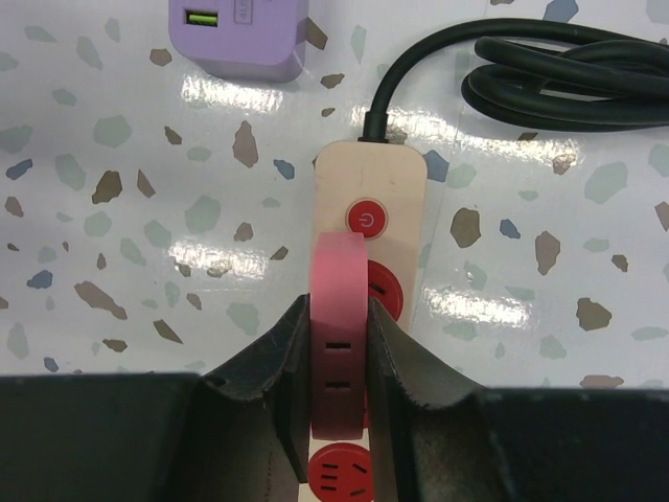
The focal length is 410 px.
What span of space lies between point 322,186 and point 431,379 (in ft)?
0.36

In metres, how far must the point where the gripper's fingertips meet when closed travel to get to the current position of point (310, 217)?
0.07

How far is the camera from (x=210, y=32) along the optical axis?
0.15 metres

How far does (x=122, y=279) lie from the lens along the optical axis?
0.703 ft

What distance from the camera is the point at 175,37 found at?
0.15 meters

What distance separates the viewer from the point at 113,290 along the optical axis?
0.708ft

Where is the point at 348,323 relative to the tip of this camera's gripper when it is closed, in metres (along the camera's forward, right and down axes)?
(-0.033, 0.003, 0.001)

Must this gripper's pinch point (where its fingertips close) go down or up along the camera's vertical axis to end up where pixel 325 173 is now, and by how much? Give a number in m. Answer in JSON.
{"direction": "up", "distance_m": 0.052}

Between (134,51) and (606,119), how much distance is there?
20.0cm

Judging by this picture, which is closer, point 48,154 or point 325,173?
point 325,173

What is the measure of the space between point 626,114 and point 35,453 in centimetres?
18.0

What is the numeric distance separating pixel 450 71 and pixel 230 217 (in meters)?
0.12

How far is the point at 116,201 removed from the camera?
205mm

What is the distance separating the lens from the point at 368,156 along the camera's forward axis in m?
0.16

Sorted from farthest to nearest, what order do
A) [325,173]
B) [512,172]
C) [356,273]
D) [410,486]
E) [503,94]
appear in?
1. [512,172]
2. [325,173]
3. [503,94]
4. [356,273]
5. [410,486]

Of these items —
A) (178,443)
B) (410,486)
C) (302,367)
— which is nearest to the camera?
(178,443)

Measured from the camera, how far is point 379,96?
17.0 cm

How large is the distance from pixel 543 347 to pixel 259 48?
190 millimetres

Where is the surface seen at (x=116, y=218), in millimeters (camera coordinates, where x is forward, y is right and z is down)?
(207, -115, -20)

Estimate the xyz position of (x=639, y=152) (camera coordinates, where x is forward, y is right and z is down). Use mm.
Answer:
(184, 134, -48)

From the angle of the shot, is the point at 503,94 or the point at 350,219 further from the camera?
the point at 350,219

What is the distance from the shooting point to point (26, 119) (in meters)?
0.20

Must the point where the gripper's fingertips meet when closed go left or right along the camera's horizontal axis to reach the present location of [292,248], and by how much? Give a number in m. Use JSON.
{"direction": "left", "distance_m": 0.024}

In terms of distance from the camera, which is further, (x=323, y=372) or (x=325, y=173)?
(x=325, y=173)

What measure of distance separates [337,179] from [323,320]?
0.07 metres

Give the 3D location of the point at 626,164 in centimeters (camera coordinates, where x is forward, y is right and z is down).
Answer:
(18.5, 13.0, -4.2)

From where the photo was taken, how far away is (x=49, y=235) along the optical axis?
211 millimetres
